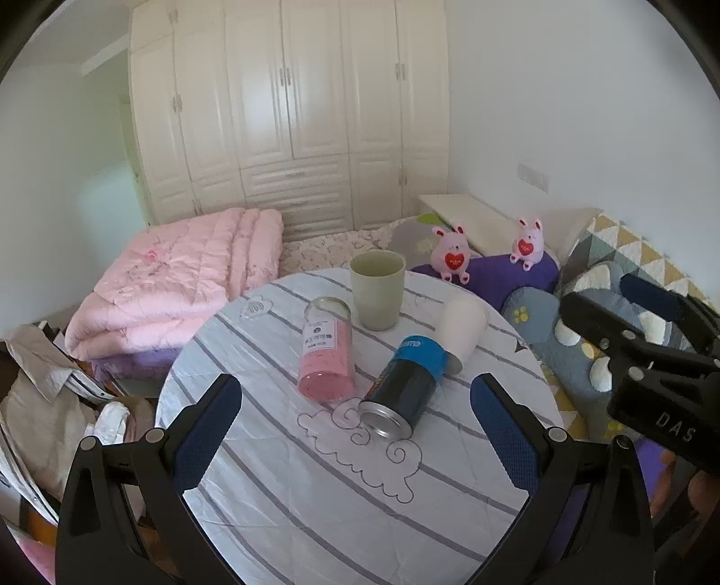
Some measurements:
1. Let me know the depth of the pink quilt near (180, 279). (in centimetres) Answer in a sentence.
Measured from the camera, the pink quilt near (180, 279) is 89.5 centimeters away.
2. What is the depth value of the round striped table near (279, 473)? (in centimetres) Answer in a sentence.
The camera is separated from the round striped table near (279, 473) by 24.4 centimeters.
3. I want to know how far the white paper cup near (460, 325) is from the camera. (in centimetres) Answer in a sentence.
The white paper cup near (460, 325) lies at roughly 33.6 centimeters from the camera.
4. What's the camera's distance to point (299, 281)? (in centimetres) Answer in a sentence.
The range from the camera to point (299, 281) is 53.3 centimeters.
5. which is nearer, the pale green cup near (377, 289) or point (432, 494)
Answer in a sentence.
Of the pale green cup near (377, 289) and point (432, 494), the shallower in depth is point (432, 494).
6. the depth at point (319, 186)? (in centimetres) Answer in a sentence.
Along the camera's viewing axis, point (319, 186) is 190.9 centimeters out.
7. Point (265, 484) is how far from the camera? (in centimetres) Answer in a sentence.
Point (265, 484) has a depth from the camera of 23.1 centimeters.
8. What's the depth of point (347, 353) in this frame? (in centimetres) Answer in a sentence.
Judging by eye, point (347, 353) is 32.5 centimeters from the camera.
